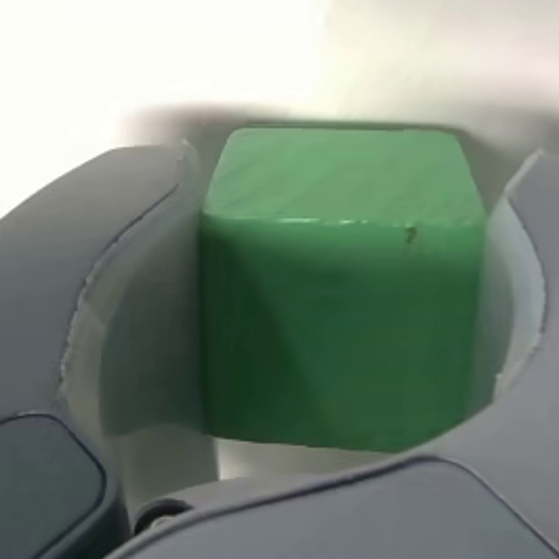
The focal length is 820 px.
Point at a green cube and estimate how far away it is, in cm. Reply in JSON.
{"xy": [343, 236], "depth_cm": 11.1}
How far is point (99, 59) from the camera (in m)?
0.159
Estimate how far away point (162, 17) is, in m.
0.154
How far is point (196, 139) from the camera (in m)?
0.163
